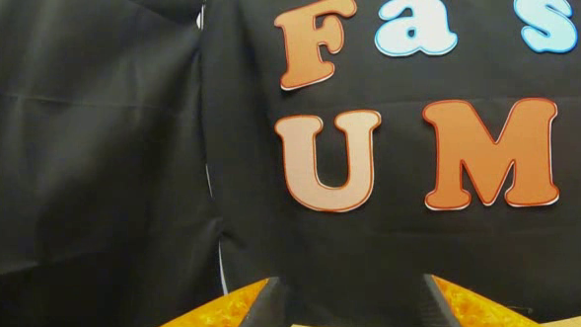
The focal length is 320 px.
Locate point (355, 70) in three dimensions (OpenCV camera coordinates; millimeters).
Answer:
(174, -293, 827)

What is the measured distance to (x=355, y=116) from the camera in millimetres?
812

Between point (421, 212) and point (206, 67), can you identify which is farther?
point (206, 67)

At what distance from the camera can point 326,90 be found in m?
0.866

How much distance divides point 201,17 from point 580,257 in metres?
1.570

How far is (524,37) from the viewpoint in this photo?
60.5cm

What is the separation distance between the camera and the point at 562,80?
56.0 cm

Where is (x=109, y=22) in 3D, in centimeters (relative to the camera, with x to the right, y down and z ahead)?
(-53.9, -43.3, 70.9)

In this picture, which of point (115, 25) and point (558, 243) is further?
point (115, 25)

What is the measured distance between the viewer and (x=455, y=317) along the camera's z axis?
0.323 feet

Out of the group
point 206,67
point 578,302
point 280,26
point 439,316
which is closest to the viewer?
point 439,316

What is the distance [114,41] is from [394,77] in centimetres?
79.6

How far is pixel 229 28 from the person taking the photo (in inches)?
40.90

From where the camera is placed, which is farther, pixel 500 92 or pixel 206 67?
pixel 206 67

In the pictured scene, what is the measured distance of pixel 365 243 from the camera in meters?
0.808

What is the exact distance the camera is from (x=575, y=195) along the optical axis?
54.6cm

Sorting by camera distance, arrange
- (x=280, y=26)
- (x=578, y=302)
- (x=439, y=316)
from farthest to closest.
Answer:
1. (x=280, y=26)
2. (x=578, y=302)
3. (x=439, y=316)

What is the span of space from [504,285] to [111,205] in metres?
1.036

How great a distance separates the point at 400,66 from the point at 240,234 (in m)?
0.764

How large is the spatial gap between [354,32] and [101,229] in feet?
3.011

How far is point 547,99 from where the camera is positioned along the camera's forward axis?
58.2 cm

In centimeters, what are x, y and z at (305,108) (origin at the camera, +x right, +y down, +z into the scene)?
(4.0, -18.0, 89.6)

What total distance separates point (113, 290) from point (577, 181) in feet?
4.063
